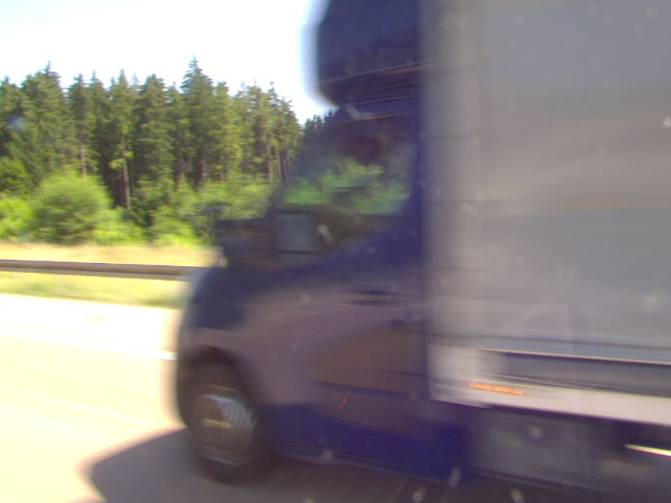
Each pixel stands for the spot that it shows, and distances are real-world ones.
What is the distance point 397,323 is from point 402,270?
0.25 meters

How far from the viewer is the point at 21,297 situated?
1522 centimetres

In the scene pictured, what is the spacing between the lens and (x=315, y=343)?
3.50 m

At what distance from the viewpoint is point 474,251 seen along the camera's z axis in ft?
9.79

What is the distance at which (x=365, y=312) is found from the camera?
10.7 feet

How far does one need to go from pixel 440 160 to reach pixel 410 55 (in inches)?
20.7

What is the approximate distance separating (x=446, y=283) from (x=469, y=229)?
0.94 ft

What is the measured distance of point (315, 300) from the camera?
3.47m

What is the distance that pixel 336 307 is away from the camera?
3.43 metres

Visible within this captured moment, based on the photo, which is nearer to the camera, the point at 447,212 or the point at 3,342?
the point at 447,212

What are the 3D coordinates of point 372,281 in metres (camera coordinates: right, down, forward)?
(0.19, 0.13, 3.07)

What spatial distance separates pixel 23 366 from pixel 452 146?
6244 mm

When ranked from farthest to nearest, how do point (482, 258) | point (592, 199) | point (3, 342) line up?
point (3, 342)
point (482, 258)
point (592, 199)

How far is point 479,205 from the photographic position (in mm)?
2961

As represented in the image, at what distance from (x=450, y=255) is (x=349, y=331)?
64cm

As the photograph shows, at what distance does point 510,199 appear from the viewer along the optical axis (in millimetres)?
4334

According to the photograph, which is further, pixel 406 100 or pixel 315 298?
pixel 315 298

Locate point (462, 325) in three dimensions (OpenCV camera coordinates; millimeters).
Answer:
(574, 320, 2902)

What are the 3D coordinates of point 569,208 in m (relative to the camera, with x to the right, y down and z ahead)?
(1.00, -0.18, 2.69)

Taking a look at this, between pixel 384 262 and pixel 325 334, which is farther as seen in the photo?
pixel 325 334

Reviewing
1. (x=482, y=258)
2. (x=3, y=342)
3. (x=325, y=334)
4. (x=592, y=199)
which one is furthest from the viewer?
(x=3, y=342)

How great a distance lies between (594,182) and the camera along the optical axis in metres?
2.53

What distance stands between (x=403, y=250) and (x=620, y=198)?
0.99m
